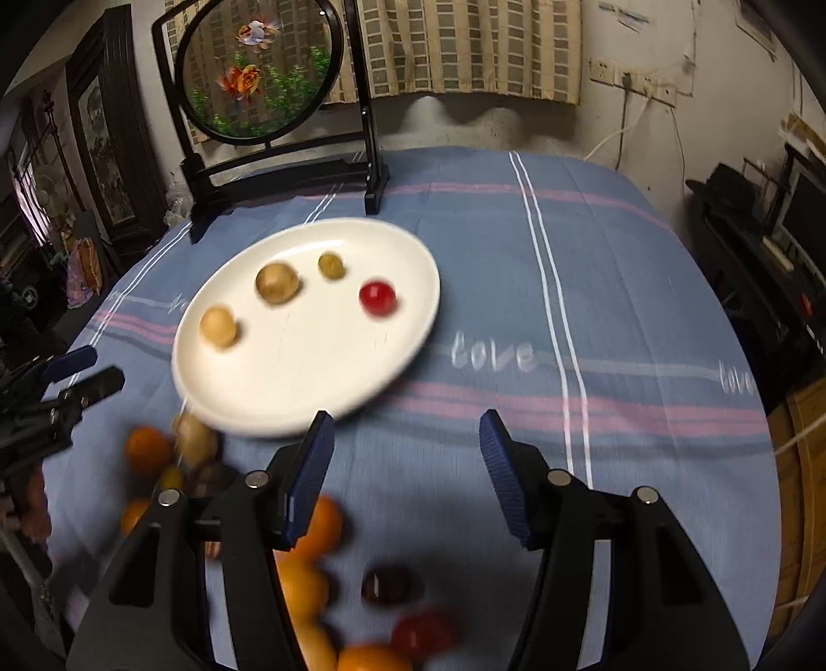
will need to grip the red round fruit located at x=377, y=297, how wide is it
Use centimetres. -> Approximately 3.0 cm.
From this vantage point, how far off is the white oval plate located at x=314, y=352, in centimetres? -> About 25.6 cm from the camera.
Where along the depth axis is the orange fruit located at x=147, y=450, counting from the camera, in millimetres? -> 178 mm or so.
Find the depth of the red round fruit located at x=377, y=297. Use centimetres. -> Somewhere near 25.7 cm.
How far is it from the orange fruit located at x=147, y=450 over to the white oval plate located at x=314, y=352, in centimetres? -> Close to 17.1 cm.
